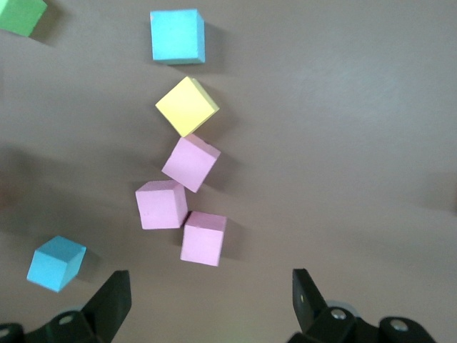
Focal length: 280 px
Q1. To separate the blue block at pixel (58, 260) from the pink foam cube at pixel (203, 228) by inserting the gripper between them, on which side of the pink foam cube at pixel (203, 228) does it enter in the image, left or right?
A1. Left

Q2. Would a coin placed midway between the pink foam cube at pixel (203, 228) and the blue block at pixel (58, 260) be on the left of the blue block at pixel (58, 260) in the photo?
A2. No

